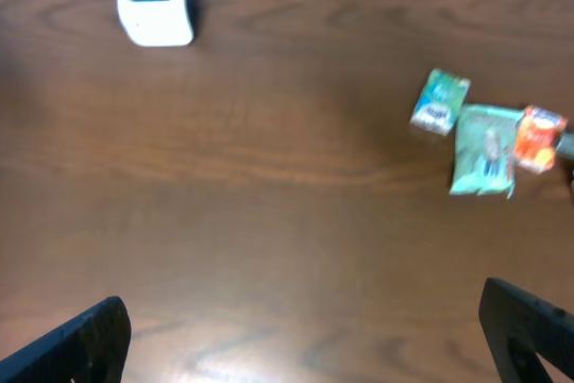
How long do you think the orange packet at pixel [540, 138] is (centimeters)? about 8.2 centimeters
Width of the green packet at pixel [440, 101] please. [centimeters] about 5.4 centimeters
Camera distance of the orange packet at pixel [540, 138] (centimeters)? about 43.9 centimeters
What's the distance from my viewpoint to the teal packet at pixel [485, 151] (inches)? about 17.0 inches
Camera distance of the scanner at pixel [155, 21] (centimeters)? about 45.9 centimeters
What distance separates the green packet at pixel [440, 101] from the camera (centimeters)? about 45.3 centimeters
